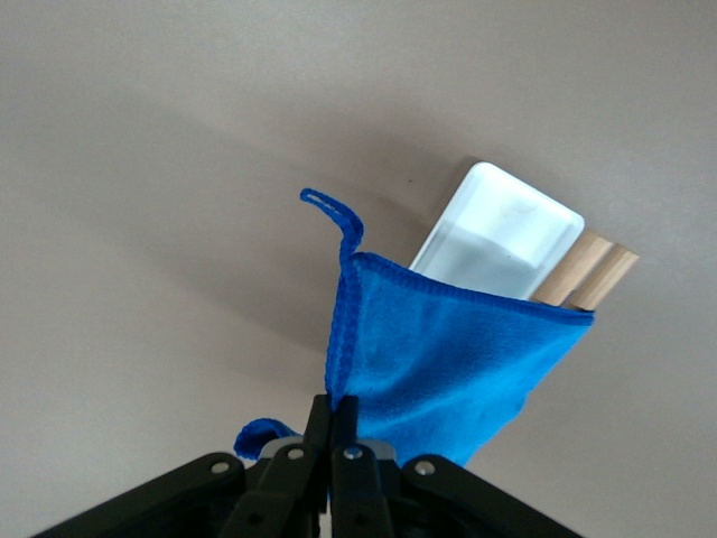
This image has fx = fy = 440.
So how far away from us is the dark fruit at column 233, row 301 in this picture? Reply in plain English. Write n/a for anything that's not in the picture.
n/a

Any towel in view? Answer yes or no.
Yes.

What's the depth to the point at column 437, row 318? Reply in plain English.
Roughly 214 mm.

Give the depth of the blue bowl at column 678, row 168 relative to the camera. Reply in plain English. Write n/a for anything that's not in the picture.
n/a

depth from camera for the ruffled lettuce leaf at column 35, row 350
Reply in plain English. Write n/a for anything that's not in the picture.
n/a

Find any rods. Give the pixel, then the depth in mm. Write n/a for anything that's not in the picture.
column 582, row 270, 270 mm

